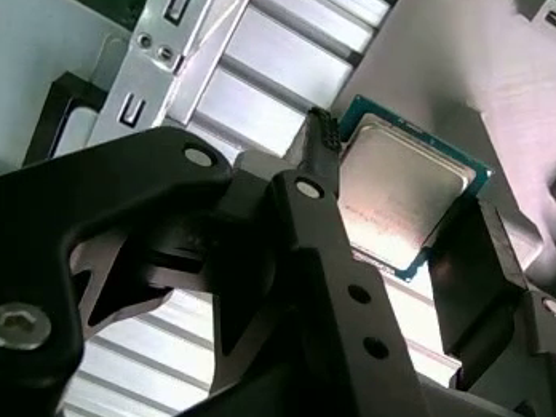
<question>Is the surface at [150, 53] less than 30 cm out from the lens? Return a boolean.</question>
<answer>True</answer>
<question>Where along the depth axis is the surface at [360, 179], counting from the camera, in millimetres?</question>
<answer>Around 145 mm</answer>
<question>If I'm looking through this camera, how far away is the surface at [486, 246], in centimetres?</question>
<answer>Around 12.9 cm</answer>
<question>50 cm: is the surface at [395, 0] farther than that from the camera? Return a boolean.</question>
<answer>False</answer>
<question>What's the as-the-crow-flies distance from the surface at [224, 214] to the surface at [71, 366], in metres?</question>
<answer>Around 0.044 m</answer>
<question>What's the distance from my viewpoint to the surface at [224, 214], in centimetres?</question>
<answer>Around 10.8 cm</answer>
